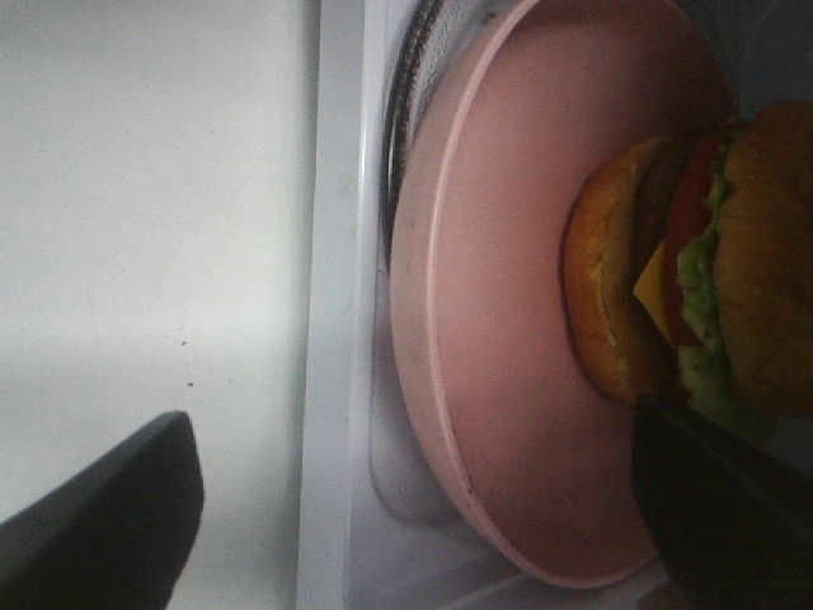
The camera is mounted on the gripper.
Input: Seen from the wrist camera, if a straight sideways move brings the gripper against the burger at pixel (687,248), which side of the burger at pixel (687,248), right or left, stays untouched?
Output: Right.
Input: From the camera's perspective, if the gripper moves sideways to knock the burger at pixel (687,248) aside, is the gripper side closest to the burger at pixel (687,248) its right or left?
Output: Right.
